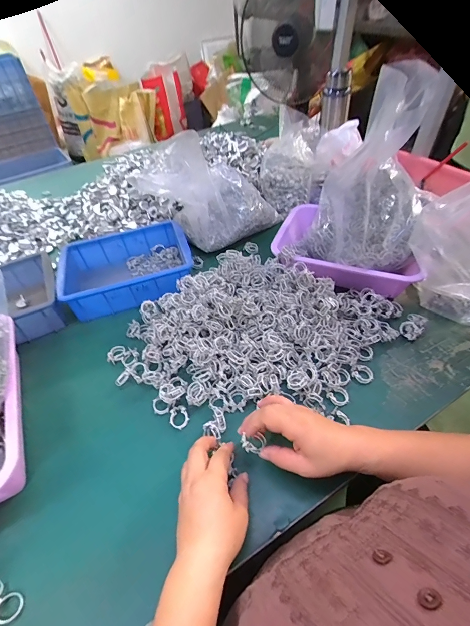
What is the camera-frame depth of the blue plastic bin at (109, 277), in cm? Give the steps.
Edges: (56, 287), (192, 256)
Actual size parallel to the image plane ≈ 28.5 cm
Size in the image = sqrt((192 - 56)^2 + (287 - 256)^2) = 139 px
Focal length ≈ 310 px
Distance = focal length * actual size / size in the image = 310 * 28.5 / 139 = 63.6 cm
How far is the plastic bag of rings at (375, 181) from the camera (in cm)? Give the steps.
Edges: (406, 59), (357, 268)
Actual size parallel to the image plane ≈ 34.1 cm
Size in the image = sqrt((406 - 357)^2 + (268 - 59)^2) = 215 px
Distance = focal length * actual size / size in the image = 310 * 34.1 / 215 = 49.2 cm
